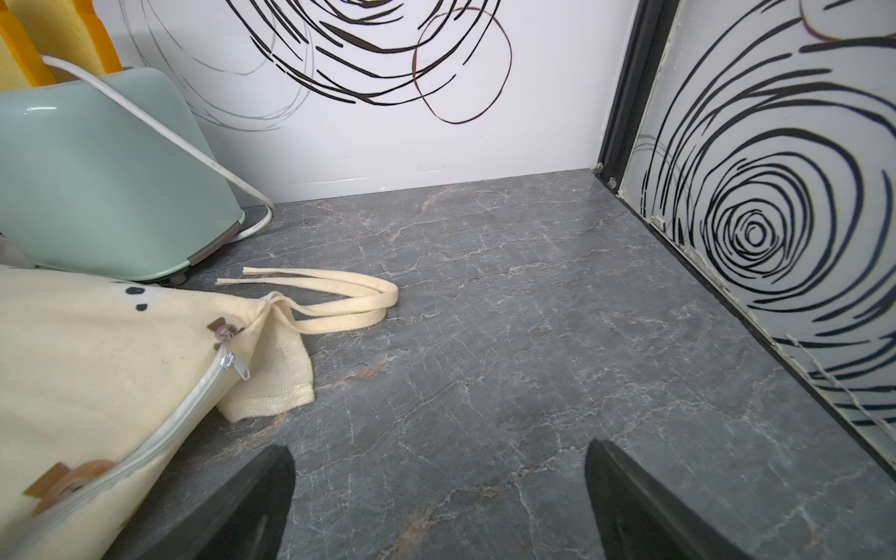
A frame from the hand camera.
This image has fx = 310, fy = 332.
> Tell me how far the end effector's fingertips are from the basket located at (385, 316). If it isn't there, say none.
none
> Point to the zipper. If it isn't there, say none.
(159, 436)
